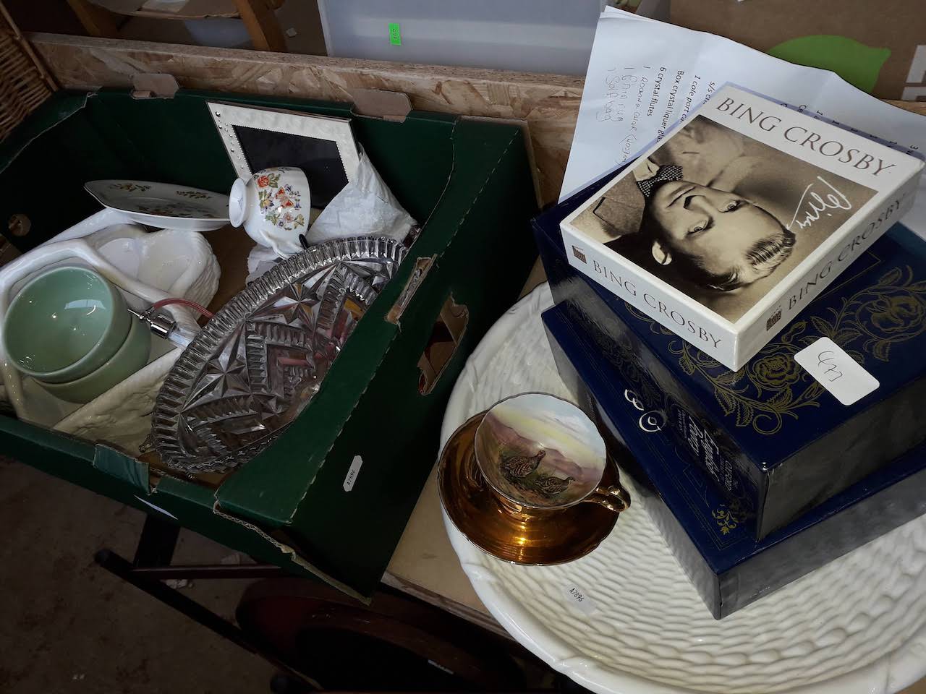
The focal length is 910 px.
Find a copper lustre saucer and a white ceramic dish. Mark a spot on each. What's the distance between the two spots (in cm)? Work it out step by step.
Copper lustre saucer: pixel (515, 519), depth ≈ 63.9 cm
White ceramic dish: pixel (162, 204), depth ≈ 89.4 cm
Gap in the image plane ≈ 42.1 cm
Depth gap = 89.4 - 63.9 = 25.5 cm
Distance = sqrt(gap in the image plane^2 + depth gap^2) = sqrt(42.1^2 + 25.5^2) = 49.2 cm
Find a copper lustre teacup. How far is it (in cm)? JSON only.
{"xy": [545, 455], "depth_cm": 64.5}
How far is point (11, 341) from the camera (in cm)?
78.2
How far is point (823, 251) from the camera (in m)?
0.506
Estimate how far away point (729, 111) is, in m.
0.581
